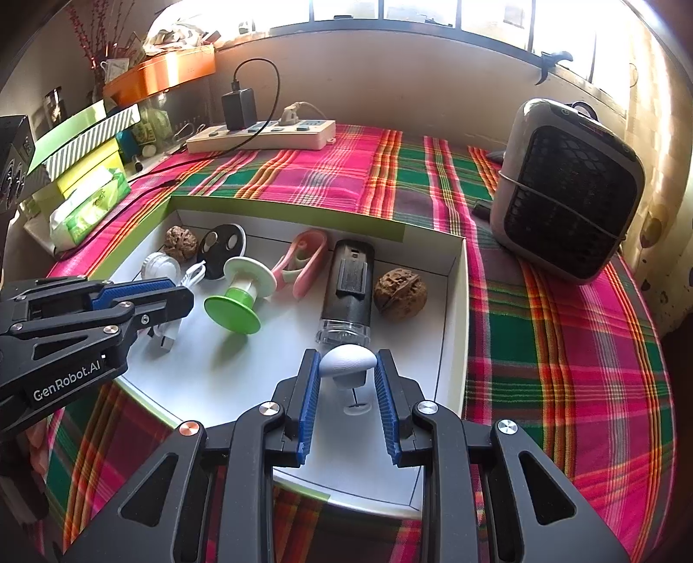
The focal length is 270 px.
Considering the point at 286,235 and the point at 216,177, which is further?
the point at 216,177

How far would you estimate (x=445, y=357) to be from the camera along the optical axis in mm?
134

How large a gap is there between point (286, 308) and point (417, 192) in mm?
175

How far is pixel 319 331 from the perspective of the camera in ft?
0.44

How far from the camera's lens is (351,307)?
0.13 meters

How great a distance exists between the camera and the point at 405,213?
22.6 centimetres

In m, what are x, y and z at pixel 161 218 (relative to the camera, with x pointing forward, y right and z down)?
(0.189, -0.162, -0.063)

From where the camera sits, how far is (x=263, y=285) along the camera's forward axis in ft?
0.48

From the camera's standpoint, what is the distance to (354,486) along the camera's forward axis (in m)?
0.10

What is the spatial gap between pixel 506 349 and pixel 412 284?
2.96 inches

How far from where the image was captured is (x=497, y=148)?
403 mm

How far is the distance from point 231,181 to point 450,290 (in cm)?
26.1

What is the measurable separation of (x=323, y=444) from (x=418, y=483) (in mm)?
49

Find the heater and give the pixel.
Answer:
[568, 190]

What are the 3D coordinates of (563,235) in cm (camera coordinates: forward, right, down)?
(14.6, 16.4, -4.1)

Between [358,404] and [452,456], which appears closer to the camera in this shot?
[452,456]

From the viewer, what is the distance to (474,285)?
17.3 cm

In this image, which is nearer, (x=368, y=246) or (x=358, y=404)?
(x=358, y=404)
